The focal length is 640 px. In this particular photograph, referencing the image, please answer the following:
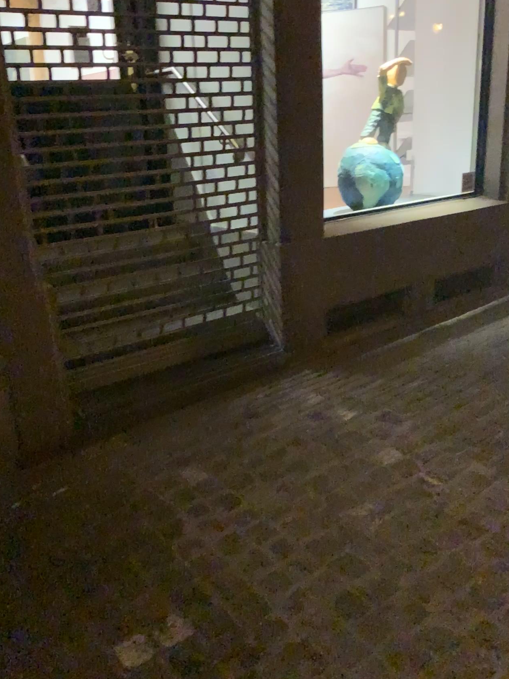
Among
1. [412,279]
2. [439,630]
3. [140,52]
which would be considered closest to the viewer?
[439,630]

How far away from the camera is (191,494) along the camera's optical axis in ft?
7.61

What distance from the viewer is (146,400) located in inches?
113

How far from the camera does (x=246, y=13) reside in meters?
2.98

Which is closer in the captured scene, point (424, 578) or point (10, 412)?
point (424, 578)

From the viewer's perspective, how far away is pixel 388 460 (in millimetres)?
2450

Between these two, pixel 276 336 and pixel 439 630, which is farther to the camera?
pixel 276 336

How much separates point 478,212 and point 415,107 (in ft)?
3.13

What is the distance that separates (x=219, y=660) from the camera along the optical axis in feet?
5.38

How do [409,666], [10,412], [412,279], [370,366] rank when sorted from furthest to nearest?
[412,279] > [370,366] > [10,412] > [409,666]

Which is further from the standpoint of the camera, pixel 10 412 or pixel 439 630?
pixel 10 412

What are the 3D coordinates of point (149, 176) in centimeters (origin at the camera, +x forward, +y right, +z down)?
(281, -46, -72)

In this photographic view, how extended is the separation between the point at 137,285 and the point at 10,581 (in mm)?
1381

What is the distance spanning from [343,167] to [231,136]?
112 centimetres

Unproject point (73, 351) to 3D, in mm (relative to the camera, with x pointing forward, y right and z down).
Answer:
(2784, -788, 54)

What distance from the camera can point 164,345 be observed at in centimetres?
305

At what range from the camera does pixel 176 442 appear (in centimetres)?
266

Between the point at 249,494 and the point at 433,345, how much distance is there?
158 cm

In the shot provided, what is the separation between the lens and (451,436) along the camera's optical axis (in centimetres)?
257

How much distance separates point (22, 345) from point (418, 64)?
3307 mm

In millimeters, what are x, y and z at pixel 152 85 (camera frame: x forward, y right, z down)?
(2713, -433, -1078)

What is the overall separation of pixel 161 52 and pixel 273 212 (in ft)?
2.88

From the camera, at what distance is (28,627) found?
1.77 metres
